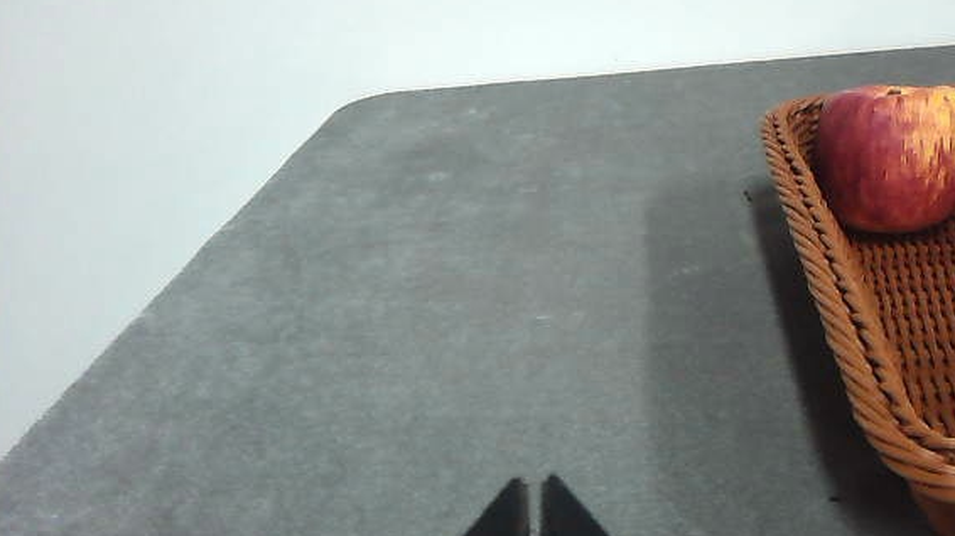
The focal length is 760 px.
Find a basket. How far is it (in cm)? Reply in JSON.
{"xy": [937, 316], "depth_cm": 32.3}
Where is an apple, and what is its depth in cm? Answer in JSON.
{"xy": [891, 142], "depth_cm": 34.3}
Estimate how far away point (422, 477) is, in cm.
29.2
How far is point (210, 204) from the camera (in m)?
0.81
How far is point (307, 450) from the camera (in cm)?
31.2
